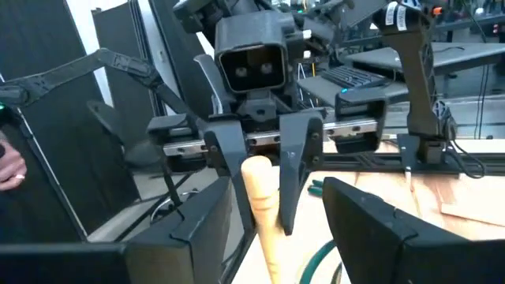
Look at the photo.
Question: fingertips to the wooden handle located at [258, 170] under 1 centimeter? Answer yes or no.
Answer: No

